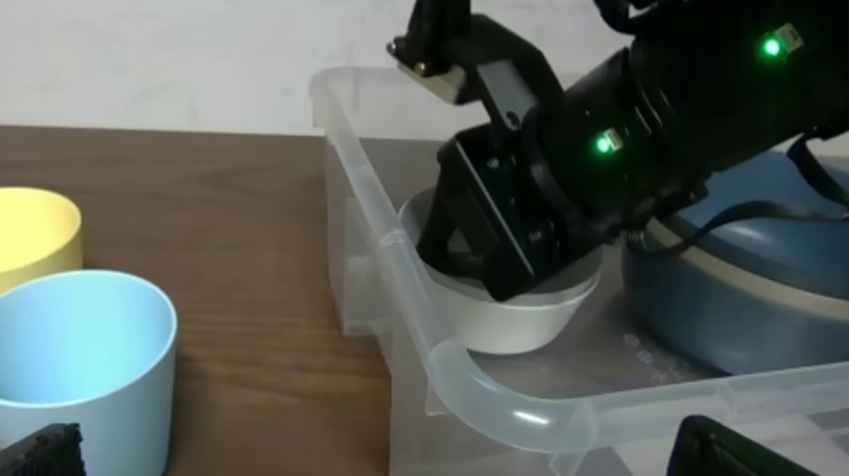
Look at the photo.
distance, fingertips to the dark blue bowl at (789, 294) (m) = 0.303
